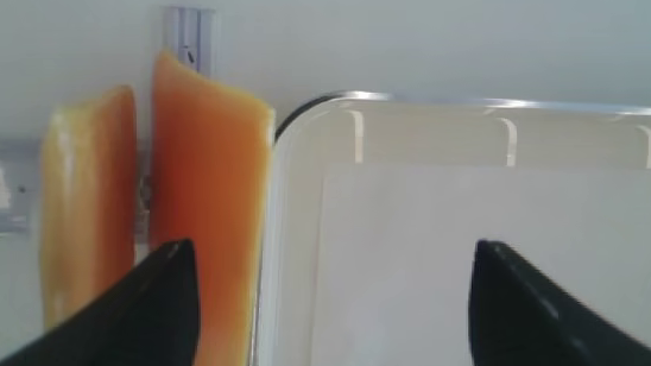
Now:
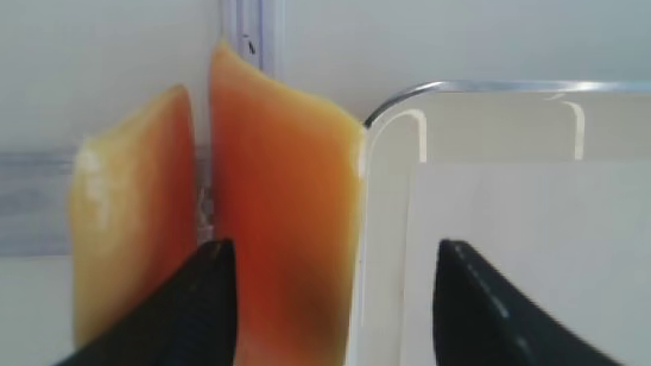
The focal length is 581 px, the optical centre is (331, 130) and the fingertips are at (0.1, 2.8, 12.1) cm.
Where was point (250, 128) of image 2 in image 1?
[186, 119]
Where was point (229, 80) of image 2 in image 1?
[170, 81]
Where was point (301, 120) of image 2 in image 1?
[226, 108]
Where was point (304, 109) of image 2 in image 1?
[229, 99]
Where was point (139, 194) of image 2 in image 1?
[96, 157]
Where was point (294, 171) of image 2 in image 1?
[219, 149]
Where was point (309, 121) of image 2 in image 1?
[232, 108]
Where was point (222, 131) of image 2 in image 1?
[162, 126]
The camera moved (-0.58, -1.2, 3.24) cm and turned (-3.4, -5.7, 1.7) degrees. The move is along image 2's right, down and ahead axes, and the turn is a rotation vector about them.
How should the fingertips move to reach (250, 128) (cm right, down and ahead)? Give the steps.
Match in image 1: (186, 119)
Lens distortion: small
Corrected for the turn = (186, 119) rotated by (3.4, 5.7, -1.7) degrees = (245, 88)
Parallax in y = 88 − 128 = -40 px
Pixels from centre = 88 − 130 = -42 px
Depth = (focal length × move down − pixels from centre × move ahead) ÷ parallax = (581 × (-1.2) − (-42) × 3.24) ÷ (-40) = (-697.2 − (-136.08)) ÷ (-40) = -561.12 ÷ (-40) = 14.0 cm
Right of the camera = (x − centre x) × depth ÷ focal length = (250 − 331) × 14.0 ÷ 581 = -2.0 cm
Down from the camera = (y − centre y) × depth ÷ focal length = (128 − 130) × 14.0 ÷ 581 = 0.0 cm
Offset = (right, down, depth) − fingertips = (-2.0, 0.0, 14.0) − (0.1, 2.8, 12.1) = (-2.1, -2.8, 1.9) cm
Would closing now pinch that exact spot? no
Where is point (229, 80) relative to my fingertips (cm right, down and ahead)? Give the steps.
Match in image 1: (170, 81)
Lens distortion: small
Corrected for the turn = (170, 81) rotated by (3.4, 5.7, -1.7) degrees = (228, 51)
Parallax in y = 51 − 80 = -29 px
Pixels from centre = 51 − 130 = -79 px
Depth = (focal length × move down − pixels from centre × move ahead) ÷ parallax = (581 × (-1.2) − (-79) × 3.24) ÷ (-29) = (-697.2 − (-255.96)) ÷ (-29) = -441.24 ÷ (-29) = 15.2 cm
Right of the camera = (x − centre x) × depth ÷ focal length = (229 − 331) × 15.2 ÷ 581 = -2.7 cm
Down from the camera = (y − centre y) × depth ÷ focal length = (80 − 130) × 15.2 ÷ 581 = -1.3 cm
Offset = (right, down, depth) − fingertips = (-2.7, -1.3, 15.2) − (0.1, 2.8, 12.1) = (-2.8, -4.1, 3.1) cm
Would closing now pinch that exact spot? no
